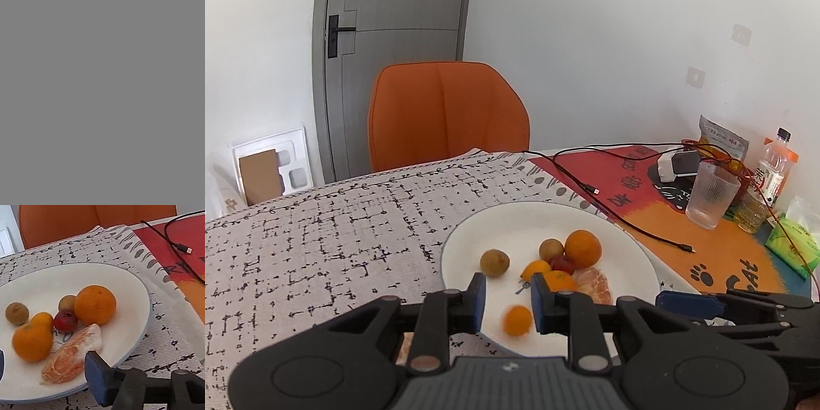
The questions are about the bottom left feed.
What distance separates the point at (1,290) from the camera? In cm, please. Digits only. 31.3
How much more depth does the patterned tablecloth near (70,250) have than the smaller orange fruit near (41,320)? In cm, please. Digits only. 19.0
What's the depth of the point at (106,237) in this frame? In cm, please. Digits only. 46.9
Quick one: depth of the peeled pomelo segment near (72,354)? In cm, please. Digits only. 21.4
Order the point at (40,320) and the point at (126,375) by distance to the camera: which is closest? point at (126,375)
